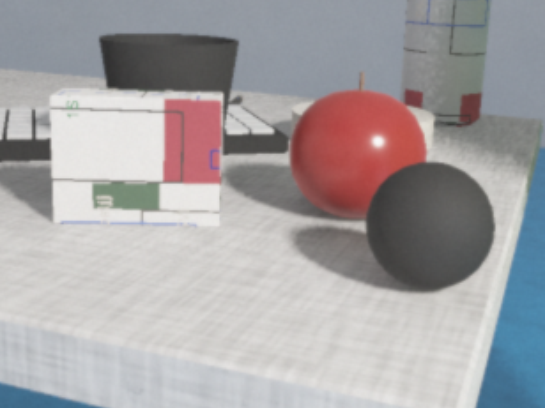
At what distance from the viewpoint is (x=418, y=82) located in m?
0.708

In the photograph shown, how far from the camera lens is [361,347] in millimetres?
285

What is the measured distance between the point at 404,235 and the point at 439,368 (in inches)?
2.38

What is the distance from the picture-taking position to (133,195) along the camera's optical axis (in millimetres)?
404

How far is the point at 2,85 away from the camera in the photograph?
0.859 metres

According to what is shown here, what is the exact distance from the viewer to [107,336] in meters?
0.288

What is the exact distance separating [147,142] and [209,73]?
0.074m

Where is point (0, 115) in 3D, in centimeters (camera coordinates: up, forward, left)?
(6.7, 60.1, 20.6)

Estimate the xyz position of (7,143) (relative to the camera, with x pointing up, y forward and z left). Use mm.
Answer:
(40, 526, 175)

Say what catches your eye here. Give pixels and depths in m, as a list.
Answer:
- ball (430,225): 0.309 m
- jar (446,37): 0.687 m

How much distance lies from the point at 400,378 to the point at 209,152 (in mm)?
176

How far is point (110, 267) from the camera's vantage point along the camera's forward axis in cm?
35.2

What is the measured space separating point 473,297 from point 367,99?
12.6 cm

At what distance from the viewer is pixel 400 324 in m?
0.304

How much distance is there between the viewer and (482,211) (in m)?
0.316
